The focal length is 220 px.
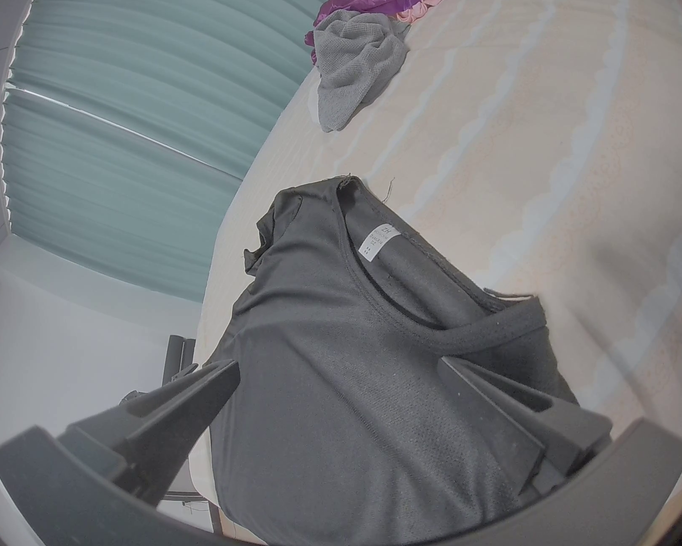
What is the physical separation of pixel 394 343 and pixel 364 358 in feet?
0.089

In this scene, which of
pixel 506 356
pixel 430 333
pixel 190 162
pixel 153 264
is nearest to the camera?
pixel 506 356

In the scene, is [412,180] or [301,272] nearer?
[412,180]

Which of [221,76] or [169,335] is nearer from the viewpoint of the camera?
[221,76]

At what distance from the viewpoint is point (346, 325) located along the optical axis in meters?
0.173

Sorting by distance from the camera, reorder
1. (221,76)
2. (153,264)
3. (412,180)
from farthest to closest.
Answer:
(153,264) > (221,76) > (412,180)

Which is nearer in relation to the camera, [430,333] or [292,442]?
[430,333]

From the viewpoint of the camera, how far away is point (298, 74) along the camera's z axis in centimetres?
103.1

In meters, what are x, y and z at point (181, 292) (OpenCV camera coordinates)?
(-1.806, 0.245, 2.142)

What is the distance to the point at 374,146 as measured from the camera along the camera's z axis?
22.3 cm

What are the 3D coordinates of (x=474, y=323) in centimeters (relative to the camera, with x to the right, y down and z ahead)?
(5.9, 2.3, 8.8)

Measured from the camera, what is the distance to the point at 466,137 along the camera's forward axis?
0.437 feet

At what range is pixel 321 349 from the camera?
187mm

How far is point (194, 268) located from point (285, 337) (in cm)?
223.6

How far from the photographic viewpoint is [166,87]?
2.701 ft

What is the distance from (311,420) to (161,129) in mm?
1782

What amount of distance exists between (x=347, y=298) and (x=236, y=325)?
0.993 ft

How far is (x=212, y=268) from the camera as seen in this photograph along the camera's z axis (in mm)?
1018

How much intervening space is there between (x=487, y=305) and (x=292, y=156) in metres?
0.499

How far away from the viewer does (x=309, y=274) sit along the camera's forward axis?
236mm

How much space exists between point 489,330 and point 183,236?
85.42 inches

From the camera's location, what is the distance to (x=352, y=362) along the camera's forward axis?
158 mm

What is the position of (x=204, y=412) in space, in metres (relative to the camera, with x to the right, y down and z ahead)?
(-0.050, 0.053, 0.065)
